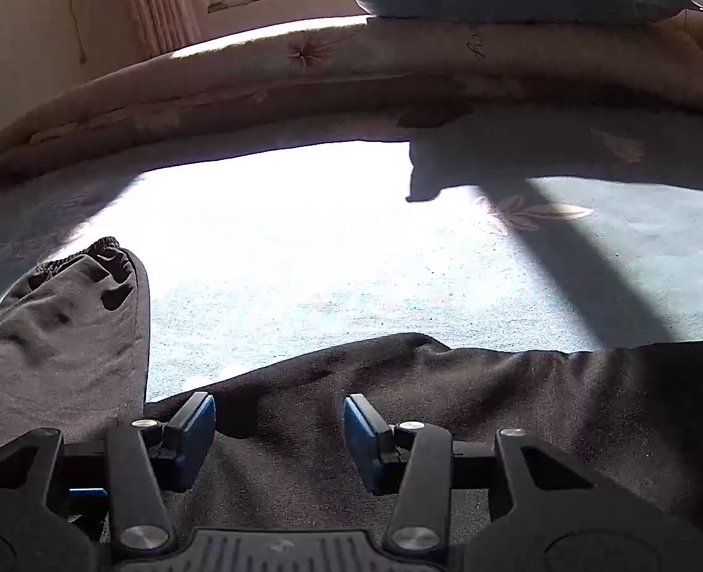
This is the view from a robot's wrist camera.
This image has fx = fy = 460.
Check the photo: how much farther is the spot at column 473, row 224 than the spot at column 362, row 375?
=> Just about 5.8 inches.
Say the depth of the folded floral quilt located at column 297, row 70.
=> Maybe 31.8 inches.
What is the distance between the camera and the spot at column 467, row 23?
=> 28.1 inches, roughly.
From this vantage point, how far off is the spot at column 252, row 72?
=> Estimated at 32.6 inches.
Less than 6.1 inches between the lens and the spot at column 317, row 308? Write 1 for yes and 0 for no.
=> 0
